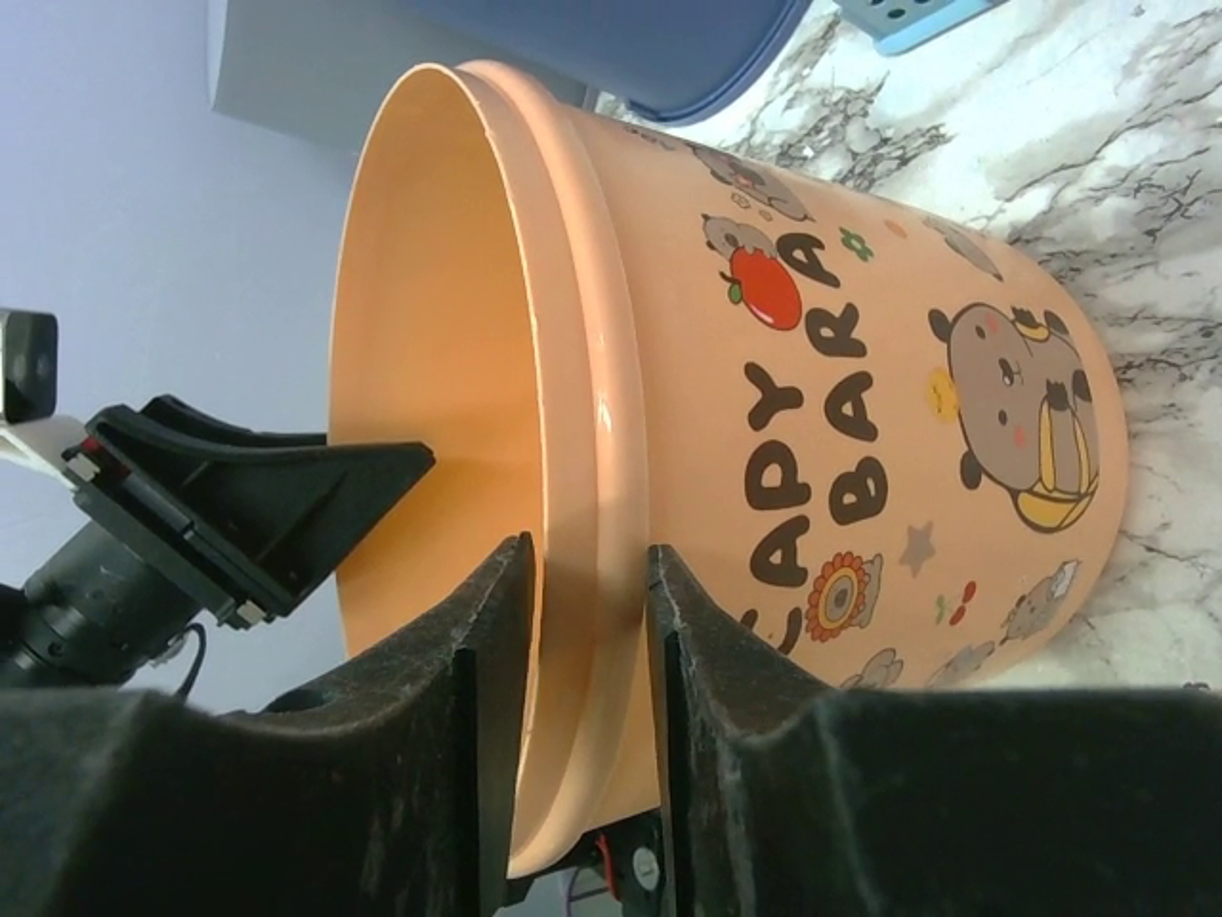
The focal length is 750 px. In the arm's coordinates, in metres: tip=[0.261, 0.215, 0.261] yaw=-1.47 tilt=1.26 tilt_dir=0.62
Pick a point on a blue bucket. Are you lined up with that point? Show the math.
Blue bucket: pixel (676, 58)
Where the gripper would land if it went straight down: (791, 556)
Offset right in the picture ≈ -0.207 m
Offset up in the picture ≈ 0.296 m
Picture right, in the arm's axes = (cos(yaw), sin(yaw)) = (cos(-1.47), sin(-1.47)) = (0.101, -0.995)
Picture up, in the arm's axes = (-sin(yaw), cos(yaw)) = (0.995, 0.101)
Move = offset right · picture right + offset up · picture up = -0.207 · (0.101, -0.995) + 0.296 · (0.995, 0.101) = (0.274, 0.236) m
Target = tip + move = (0.261, 0.215) + (0.274, 0.236) = (0.535, 0.451) m
Length of the move = √(0.274² + 0.236²) = 0.362 m
Lined up (within 0.02 m)? 0.362 ≥ 0.02, so no
